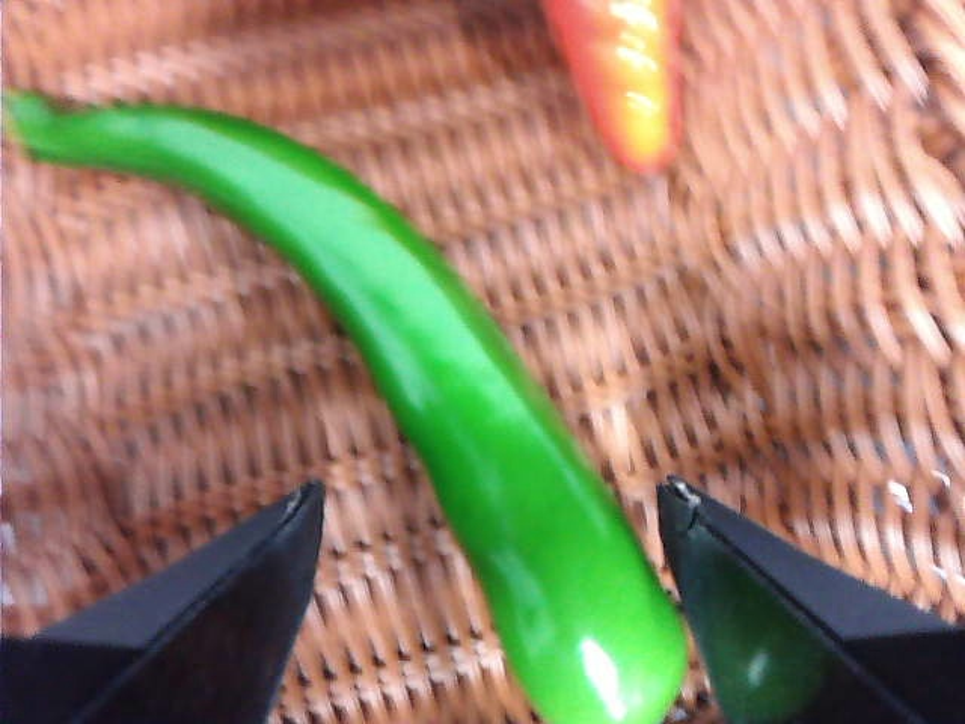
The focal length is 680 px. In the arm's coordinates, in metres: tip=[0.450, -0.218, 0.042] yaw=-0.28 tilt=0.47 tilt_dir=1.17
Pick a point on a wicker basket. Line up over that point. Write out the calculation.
Wicker basket: at (784, 302)
Where the gripper would land: (493, 501)
Offset right in the picture ≈ 0.055 m
Offset up in the picture ≈ 0.037 m
Picture right, in the arm's axes = (cos(yaw), sin(yaw)) = (cos(-0.28), sin(-0.28)) = (0.961, -0.276)
Picture up, in the arm's axes = (-sin(yaw), cos(yaw)) = (0.276, 0.961)
Move = offset right * picture right + offset up * picture up = 0.055 * (0.961, -0.276) + 0.037 * (0.276, 0.961) = (0.063, 0.020) m
Target = tip + move = (0.450, -0.218) + (0.063, 0.020) = (0.513, -0.198) m
Distance to move = sqrt(0.063^2 + 0.020^2) = 0.066 m
Already lined up (within 0.02 m)? 0.066 >= 0.02, so no
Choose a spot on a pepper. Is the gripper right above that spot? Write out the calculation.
Pepper: at (454, 379)
Where the gripper would land: (493, 501)
Offset right in the picture ≈ -0.007 m
Offset up in the picture ≈ 0.022 m
Picture right, in the arm's axes = (cos(yaw), sin(yaw)) = (cos(-0.28), sin(-0.28)) = (0.961, -0.276)
Picture up, in the arm's axes = (-sin(yaw), cos(yaw)) = (0.276, 0.961)
Move = offset right * picture right + offset up * picture up = -0.007 * (0.961, -0.276) + 0.022 * (0.276, 0.961) = (-0.001, 0.023) m
Target = tip + move = (0.450, -0.218) + (-0.001, 0.023) = (0.449, -0.195) m
Distance to move = sqrt((-0.001)^2 + 0.023^2) = 0.023 m
Lined up (within 0.02 m)? 0.023 >= 0.02, so no
